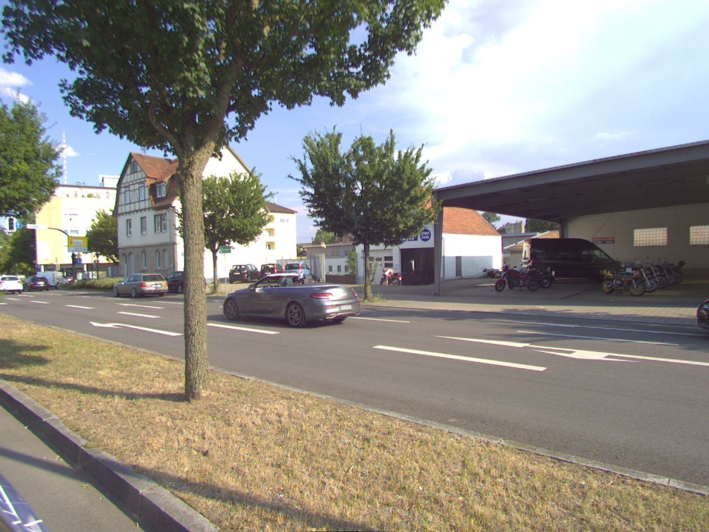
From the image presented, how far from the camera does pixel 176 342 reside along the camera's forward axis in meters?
9.40

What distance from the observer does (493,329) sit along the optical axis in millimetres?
10575

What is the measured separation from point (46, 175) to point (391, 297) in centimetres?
1411

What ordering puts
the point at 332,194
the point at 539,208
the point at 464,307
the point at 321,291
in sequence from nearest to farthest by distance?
1. the point at 321,291
2. the point at 464,307
3. the point at 332,194
4. the point at 539,208

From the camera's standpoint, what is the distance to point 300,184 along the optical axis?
1952 cm

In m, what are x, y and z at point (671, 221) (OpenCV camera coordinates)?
(21.90, -3.03, 30.92)

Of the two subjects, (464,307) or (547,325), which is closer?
(547,325)

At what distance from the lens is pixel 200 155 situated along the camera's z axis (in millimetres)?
4103

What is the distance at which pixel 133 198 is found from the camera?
4007cm

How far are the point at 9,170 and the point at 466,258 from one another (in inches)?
1175

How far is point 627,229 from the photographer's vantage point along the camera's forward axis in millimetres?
32834

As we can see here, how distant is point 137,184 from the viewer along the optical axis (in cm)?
3957

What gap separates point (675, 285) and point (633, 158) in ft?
37.6

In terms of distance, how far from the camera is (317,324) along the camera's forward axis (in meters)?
10.8

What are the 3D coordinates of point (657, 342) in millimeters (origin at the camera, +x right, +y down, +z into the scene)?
(5760, 1410, 8503)

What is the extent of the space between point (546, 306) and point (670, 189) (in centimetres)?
1165

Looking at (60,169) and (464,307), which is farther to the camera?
(464,307)

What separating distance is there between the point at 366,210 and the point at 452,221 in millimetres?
18655

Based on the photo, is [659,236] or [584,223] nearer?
[659,236]

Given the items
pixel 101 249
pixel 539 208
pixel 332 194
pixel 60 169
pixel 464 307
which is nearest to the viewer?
pixel 60 169

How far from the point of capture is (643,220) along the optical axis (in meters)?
32.1

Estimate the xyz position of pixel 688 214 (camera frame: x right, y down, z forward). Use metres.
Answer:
(22.59, -3.37, 30.24)

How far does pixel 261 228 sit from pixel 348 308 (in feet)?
58.7
